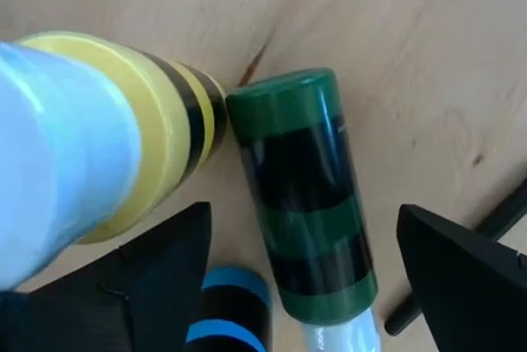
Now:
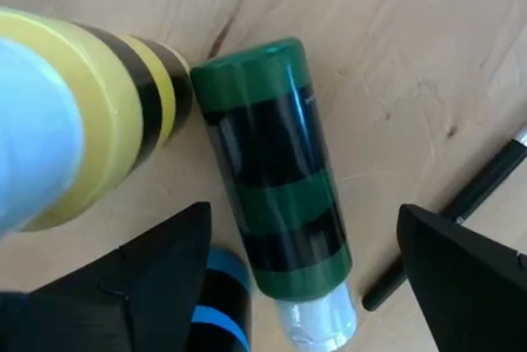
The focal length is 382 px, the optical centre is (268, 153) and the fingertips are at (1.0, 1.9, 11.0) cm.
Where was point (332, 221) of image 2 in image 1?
[359, 249]
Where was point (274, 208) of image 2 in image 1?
[303, 234]
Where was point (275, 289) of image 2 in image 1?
[300, 311]
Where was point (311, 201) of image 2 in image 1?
[338, 228]
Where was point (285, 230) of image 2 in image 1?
[312, 255]
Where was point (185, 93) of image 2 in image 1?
[221, 117]
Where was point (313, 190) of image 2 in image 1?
[341, 217]
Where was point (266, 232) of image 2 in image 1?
[294, 256]
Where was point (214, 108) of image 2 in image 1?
[249, 135]
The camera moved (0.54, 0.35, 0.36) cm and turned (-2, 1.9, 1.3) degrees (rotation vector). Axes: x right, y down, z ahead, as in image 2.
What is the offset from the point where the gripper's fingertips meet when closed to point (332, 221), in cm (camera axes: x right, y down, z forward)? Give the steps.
Same point in image 1: (359, 249)
Lens distortion: small
Corrected for the turn = (359, 249) rotated by (2, -1.9, -1.3) degrees = (347, 232)
Shift in x = 347 - 332 = 15 px
Pixels from centre = 347 - 268 = 79 px
Depth = (focal length * move right - pixels from centre * move ahead) / shift = (382 * 0.54 - 79 * 0.36) / 15 = (206.28 - 28.44) / 15 = 177.84 / 15 = 11.9 cm
Right of the camera = (x - centre x) * depth / focal length = (332 - 268) * 11.9 / 382 = 2.0 cm
Down from the camera = (y - centre y) * depth / focal length = (221 - 153) * 11.9 / 382 = 2.1 cm
From the fingertips = (right, down, depth) - fingertips = (2.0, 2.1, 11.9) - (1.0, 1.9, 11.0) = (1.0, 0.2, 0.9) cm
Would closing now pinch that exact spot? maybe
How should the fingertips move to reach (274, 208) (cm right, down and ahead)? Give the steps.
Same point in image 1: (303, 234)
Lens distortion: small
Corrected for the turn = (303, 234) rotated by (2, -1.9, -1.3) degrees = (292, 219)
Shift in x = 292 - 274 = 18 px
Pixels from centre = 292 - 268 = 24 px
Depth = (focal length * move right - pixels from centre * move ahead) / shift = (382 * 0.54 - 24 * 0.36) / 18 = (206.28 - 8.64) / 18 = 197.64 / 18 = 11.0 cm
Right of the camera = (x - centre x) * depth / focal length = (274 - 268) * 11.0 / 382 = 0.2 cm
Down from the camera = (y - centre y) * depth / focal length = (208 - 153) * 11.0 / 382 = 1.6 cm
From the fingertips = (right, down, depth) - fingertips = (0.2, 1.6, 11.0) - (1.0, 1.9, 11.0) = (-0.8, -0.3, 0.0) cm
Would closing now pinch that exact spot? yes
